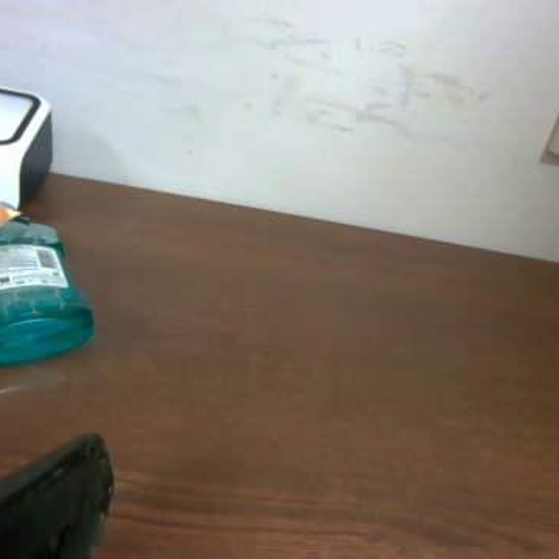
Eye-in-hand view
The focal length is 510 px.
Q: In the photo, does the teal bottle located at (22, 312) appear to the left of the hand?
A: Yep.
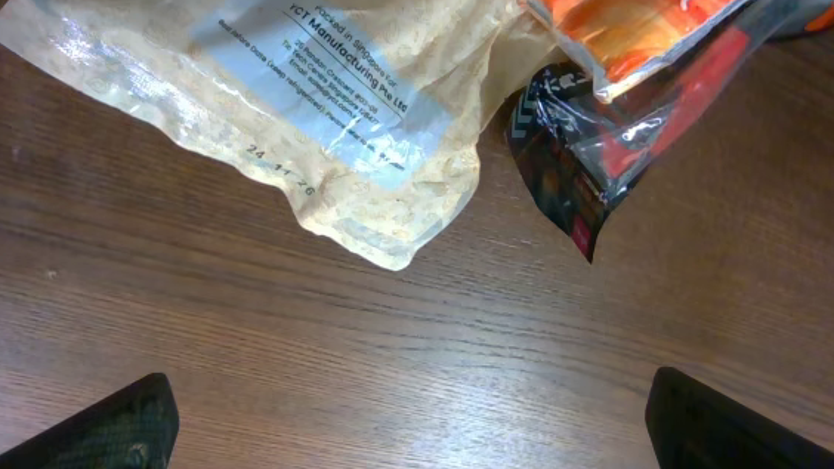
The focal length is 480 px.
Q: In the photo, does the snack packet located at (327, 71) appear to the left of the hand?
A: Yep.
